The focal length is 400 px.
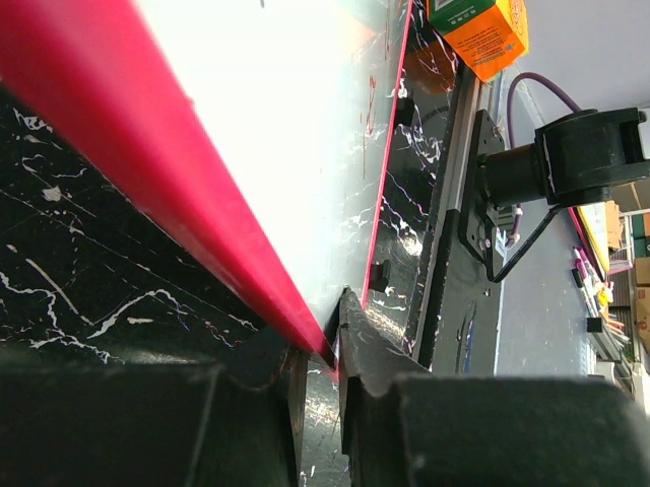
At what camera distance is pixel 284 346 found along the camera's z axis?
0.306 feet

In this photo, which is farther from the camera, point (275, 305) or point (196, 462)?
point (275, 305)

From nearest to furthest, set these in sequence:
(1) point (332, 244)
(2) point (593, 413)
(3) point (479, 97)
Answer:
1. (2) point (593, 413)
2. (1) point (332, 244)
3. (3) point (479, 97)

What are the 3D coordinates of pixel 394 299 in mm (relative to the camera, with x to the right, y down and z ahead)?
(55, 43, 322)

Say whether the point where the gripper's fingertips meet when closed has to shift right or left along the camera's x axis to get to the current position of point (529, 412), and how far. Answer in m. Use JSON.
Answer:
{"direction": "right", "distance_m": 0.019}

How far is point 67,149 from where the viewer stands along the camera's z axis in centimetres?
16.8

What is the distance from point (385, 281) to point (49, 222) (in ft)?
0.716

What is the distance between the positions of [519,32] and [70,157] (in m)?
0.478

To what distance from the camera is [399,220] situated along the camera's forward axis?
0.343 m

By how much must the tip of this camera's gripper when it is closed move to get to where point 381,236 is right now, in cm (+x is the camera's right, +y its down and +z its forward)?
(4.6, -2.8, 17.2)

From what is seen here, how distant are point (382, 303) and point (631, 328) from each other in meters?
3.623

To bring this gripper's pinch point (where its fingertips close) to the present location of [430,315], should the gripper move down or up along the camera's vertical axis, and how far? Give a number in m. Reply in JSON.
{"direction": "down", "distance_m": 0.043}

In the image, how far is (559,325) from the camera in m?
0.615

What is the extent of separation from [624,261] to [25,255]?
343.2 cm

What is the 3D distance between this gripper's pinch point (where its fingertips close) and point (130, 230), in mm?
98

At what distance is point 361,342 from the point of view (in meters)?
0.097

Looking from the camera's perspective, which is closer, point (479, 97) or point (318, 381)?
point (318, 381)

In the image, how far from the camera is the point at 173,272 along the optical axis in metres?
0.194

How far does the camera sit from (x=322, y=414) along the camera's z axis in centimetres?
25.1

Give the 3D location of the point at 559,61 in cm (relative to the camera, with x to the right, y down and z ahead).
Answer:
(37.5, -30.0, 63.1)

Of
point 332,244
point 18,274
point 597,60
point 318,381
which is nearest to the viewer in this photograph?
point 332,244

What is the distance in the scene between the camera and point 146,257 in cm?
18.6

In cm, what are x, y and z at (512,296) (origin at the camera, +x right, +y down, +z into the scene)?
(23.2, 6.2, 49.2)

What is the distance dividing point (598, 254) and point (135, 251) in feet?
2.912

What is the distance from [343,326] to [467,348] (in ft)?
1.061

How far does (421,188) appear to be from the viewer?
0.379 m

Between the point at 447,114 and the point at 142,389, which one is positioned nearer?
the point at 142,389
